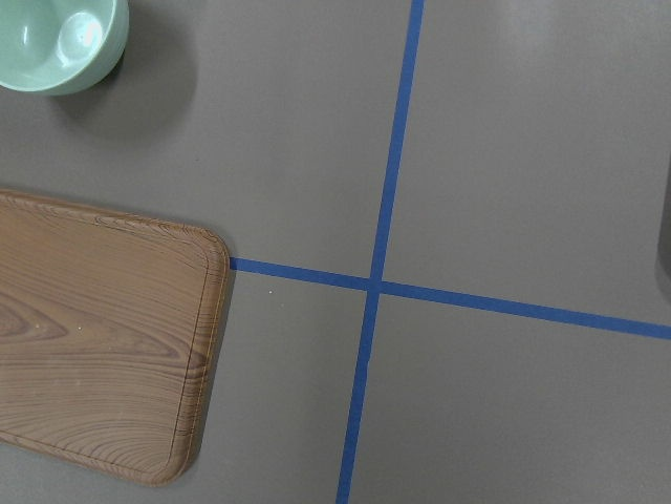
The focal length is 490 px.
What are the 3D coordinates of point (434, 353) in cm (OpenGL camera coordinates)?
(7.7, -7.7, -38.0)

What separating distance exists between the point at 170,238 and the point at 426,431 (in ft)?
0.833

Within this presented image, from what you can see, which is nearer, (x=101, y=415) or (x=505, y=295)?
(x=505, y=295)

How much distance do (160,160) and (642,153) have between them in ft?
1.251

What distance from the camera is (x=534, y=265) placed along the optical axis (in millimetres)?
373

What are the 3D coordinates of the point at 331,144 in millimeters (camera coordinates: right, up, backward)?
(-3, 89, -395)

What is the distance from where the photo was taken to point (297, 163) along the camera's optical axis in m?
0.399

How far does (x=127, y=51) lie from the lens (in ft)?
1.378

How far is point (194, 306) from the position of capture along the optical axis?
1.282ft

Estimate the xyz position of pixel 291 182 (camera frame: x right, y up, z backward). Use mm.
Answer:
(-36, 59, -399)

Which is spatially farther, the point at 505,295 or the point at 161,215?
the point at 161,215

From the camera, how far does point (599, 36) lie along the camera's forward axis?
0.371 meters

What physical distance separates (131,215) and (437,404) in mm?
292

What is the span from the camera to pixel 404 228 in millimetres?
386

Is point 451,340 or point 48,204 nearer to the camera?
point 451,340

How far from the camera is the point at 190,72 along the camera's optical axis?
41.2cm

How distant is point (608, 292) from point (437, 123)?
18.2cm

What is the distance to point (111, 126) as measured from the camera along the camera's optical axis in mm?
420

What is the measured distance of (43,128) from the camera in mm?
428

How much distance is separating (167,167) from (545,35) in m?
0.322

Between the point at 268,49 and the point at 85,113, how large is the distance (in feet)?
0.558
